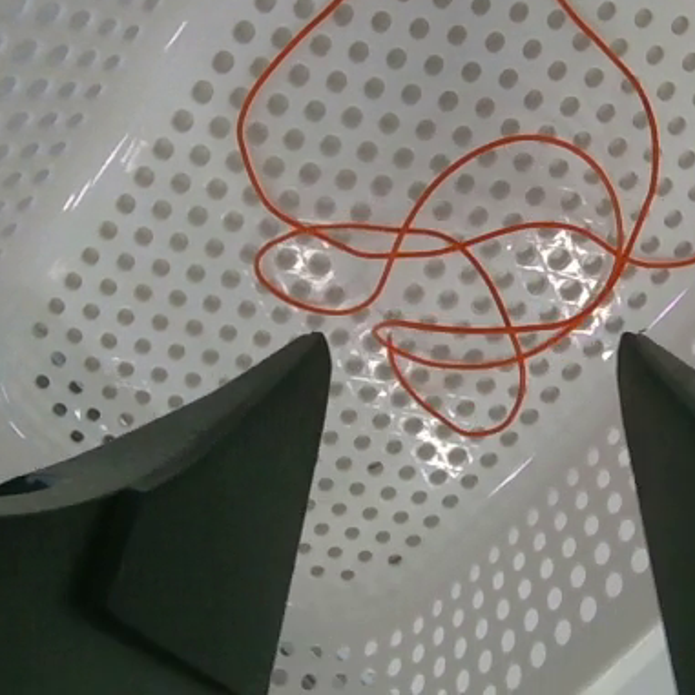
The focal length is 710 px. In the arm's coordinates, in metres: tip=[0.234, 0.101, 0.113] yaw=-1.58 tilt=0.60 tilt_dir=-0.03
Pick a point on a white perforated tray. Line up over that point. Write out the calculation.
White perforated tray: at (112, 59)
Spot straight below the gripper: (445, 241)
Offset right in the picture ≈ -0.102 m
Offset up in the picture ≈ 0.062 m
Picture right, in the arm's axes = (cos(yaw), sin(yaw)) = (cos(-1.58), sin(-1.58)) = (-0.009, -1.000)
Picture up, in the arm's axes = (-sin(yaw), cos(yaw)) = (1.000, -0.009)
Move = offset right × picture right + offset up × picture up = -0.102 × (-0.009, -1.000) + 0.062 × (1.000, -0.009) = (0.063, 0.101) m
New position = tip + move = (0.234, 0.101) + (0.063, 0.101) = (0.297, 0.202) m
Length of the move = √(0.063² + 0.101²) = 0.119 m
Lined up to begin with (within 0.02 m)? 0.119 ≥ 0.02, so no
